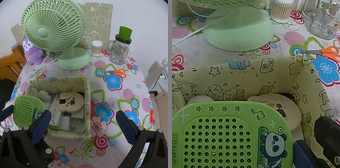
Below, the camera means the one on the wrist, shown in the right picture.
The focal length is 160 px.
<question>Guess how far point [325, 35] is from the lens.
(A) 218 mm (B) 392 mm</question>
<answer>(B)</answer>
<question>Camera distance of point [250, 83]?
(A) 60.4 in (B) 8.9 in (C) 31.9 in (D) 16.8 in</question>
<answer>(B)</answer>
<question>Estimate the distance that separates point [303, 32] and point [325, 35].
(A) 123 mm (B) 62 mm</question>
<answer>(B)</answer>
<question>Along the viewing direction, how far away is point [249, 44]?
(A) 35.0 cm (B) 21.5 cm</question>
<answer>(A)</answer>
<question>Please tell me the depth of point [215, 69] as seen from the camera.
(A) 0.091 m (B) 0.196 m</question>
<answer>(B)</answer>
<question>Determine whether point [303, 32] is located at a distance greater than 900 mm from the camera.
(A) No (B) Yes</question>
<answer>(A)</answer>
